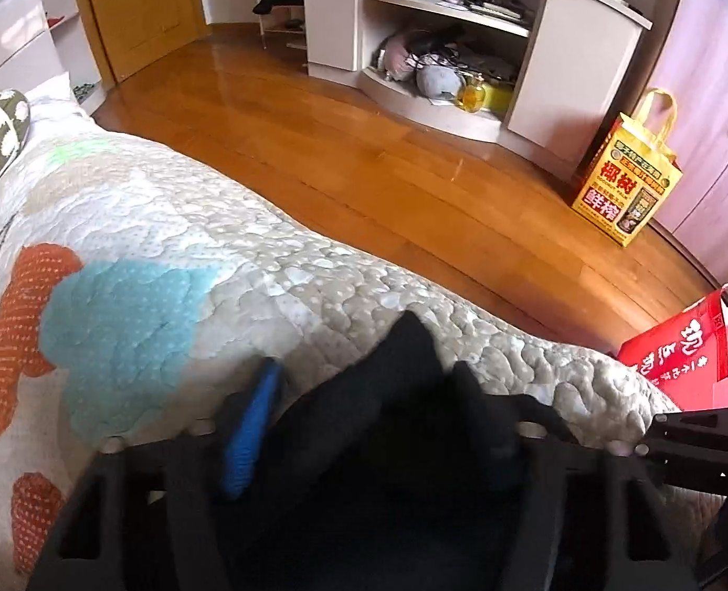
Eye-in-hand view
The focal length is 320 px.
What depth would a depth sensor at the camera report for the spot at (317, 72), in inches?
Approx. 46.7 inches

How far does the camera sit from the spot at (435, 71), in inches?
Approx. 34.2 inches

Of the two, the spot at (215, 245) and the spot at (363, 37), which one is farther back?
The spot at (363, 37)

